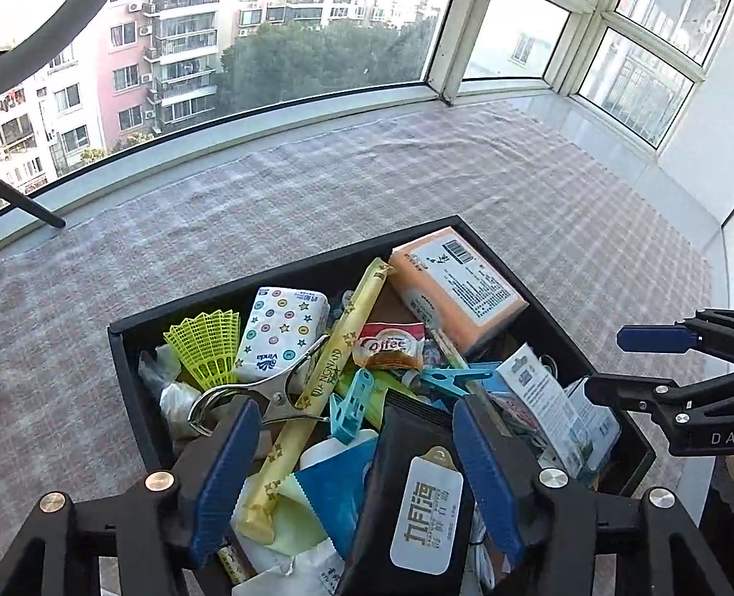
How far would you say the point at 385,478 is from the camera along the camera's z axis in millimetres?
202

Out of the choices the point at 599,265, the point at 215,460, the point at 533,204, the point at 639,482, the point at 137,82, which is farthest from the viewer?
the point at 533,204

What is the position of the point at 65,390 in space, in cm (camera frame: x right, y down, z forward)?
(-24.3, 7.5, 24.3)

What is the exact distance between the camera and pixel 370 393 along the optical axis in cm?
26.8

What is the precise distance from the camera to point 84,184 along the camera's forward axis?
0.364 m

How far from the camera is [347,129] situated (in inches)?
22.39

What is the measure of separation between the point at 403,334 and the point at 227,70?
40.8cm

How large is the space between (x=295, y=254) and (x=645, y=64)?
132.6 centimetres

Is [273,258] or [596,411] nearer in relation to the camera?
[596,411]

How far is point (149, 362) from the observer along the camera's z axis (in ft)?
0.810

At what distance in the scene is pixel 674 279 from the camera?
546 millimetres

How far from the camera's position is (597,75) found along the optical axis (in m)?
1.031

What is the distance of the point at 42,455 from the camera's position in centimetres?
20.5

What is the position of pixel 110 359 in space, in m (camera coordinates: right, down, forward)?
(-0.210, 0.051, 0.271)

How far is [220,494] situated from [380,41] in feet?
2.263

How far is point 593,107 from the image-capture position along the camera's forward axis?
3.560 ft

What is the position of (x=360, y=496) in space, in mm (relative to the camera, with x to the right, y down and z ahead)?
(-3, 110, 199)

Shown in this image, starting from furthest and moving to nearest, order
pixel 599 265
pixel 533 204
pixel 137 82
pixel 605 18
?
pixel 605 18, pixel 533 204, pixel 599 265, pixel 137 82

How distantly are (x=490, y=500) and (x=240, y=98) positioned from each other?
1.818 ft

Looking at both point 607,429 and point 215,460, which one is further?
point 607,429

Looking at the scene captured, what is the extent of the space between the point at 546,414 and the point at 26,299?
0.475 m

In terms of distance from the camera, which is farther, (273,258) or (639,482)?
(273,258)

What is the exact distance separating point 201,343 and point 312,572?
165 millimetres
